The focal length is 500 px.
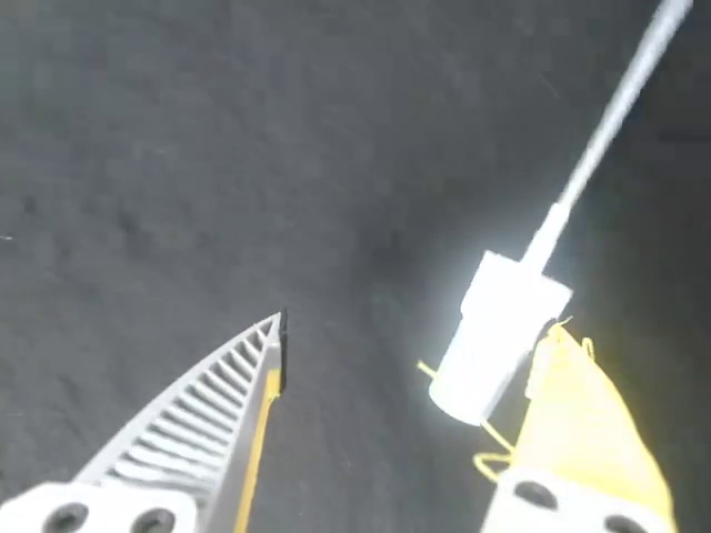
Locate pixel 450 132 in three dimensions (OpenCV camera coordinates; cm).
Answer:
(3.1, -3.6, 14.4)

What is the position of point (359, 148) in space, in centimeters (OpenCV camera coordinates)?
(0.5, -3.3, 15.2)

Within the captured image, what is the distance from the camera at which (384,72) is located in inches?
5.83

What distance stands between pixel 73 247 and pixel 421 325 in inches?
5.03

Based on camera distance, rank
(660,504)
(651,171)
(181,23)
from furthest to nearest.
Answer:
(181,23) → (651,171) → (660,504)

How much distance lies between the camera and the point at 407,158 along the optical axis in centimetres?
14.8

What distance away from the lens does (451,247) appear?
0.145 metres

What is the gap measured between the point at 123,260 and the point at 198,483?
118 mm

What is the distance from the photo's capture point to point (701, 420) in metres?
0.131

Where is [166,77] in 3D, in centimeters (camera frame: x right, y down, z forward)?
(-5.9, -6.2, 17.1)

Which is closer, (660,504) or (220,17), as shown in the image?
(660,504)

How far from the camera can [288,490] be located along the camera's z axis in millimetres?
167

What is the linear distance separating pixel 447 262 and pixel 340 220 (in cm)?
3.5

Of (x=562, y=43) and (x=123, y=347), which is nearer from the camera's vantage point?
(x=562, y=43)

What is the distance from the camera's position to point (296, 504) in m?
0.166

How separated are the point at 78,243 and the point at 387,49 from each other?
5.00 inches

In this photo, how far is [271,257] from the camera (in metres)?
0.163

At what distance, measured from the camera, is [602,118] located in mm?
132

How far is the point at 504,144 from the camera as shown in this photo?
0.457 feet

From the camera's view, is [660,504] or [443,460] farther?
[443,460]

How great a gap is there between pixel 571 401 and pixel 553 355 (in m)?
0.018

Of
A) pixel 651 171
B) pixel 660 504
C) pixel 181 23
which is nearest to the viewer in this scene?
pixel 660 504

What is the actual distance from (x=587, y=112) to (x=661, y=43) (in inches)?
0.92
